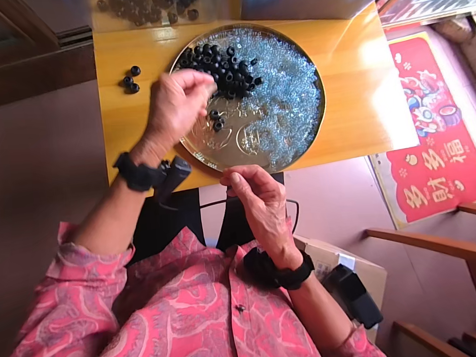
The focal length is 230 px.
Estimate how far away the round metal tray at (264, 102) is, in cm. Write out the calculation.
Edge pixels: (170, 71), (318, 71)
Real size ≈ 28.0 cm
Size in pixels = 318 - 170 = 148 px
Distance = focal length · real size / size in pixels = 230 · 28.0 / 148 = 43.5 cm
